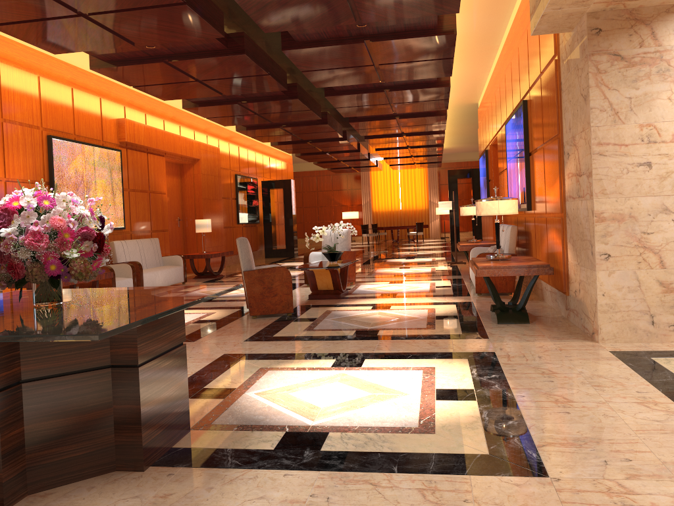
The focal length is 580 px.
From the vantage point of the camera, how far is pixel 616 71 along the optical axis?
4777 millimetres

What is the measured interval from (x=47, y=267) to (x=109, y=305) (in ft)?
1.12

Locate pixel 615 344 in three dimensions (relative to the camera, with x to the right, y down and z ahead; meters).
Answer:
(2.28, 0.94, 4.79)

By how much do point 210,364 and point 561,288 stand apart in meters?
3.60

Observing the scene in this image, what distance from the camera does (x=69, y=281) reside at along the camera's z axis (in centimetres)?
293

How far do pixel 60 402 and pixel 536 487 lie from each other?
6.79 ft

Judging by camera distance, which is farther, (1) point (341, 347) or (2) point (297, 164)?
(2) point (297, 164)

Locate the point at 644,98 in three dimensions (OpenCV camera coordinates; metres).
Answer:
(2.50, -1.07, 4.74)

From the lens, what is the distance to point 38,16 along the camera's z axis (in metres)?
5.81

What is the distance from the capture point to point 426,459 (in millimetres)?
2692

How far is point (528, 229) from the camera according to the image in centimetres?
796

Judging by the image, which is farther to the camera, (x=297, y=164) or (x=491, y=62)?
(x=297, y=164)

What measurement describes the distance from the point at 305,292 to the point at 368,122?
5.22 metres

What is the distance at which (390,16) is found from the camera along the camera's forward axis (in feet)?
20.6

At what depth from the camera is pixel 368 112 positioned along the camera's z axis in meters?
11.9

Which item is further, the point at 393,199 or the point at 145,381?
the point at 393,199

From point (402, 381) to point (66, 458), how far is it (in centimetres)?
217

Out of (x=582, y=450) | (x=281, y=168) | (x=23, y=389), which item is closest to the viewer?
(x=23, y=389)

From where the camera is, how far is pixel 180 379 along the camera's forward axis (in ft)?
10.2

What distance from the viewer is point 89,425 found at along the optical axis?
2654 millimetres

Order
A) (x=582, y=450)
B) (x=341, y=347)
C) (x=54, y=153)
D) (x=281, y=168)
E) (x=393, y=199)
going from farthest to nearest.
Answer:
(x=393, y=199), (x=281, y=168), (x=54, y=153), (x=341, y=347), (x=582, y=450)

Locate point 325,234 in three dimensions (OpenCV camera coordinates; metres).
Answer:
(-0.17, 0.07, 8.65)

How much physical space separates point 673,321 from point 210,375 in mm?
3729
